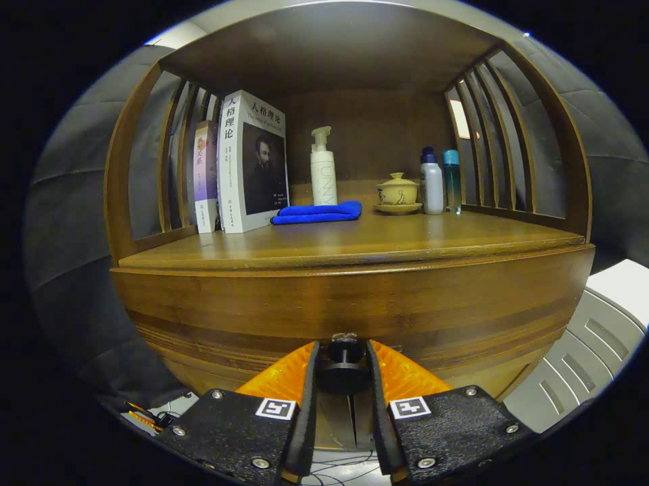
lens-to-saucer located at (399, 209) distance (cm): 36
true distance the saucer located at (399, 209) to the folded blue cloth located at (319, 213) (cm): 14
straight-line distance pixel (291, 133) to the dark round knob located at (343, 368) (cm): 54
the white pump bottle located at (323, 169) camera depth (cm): 38
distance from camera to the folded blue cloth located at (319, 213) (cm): 35
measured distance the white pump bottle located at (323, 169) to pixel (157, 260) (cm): 31
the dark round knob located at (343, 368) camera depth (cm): 11
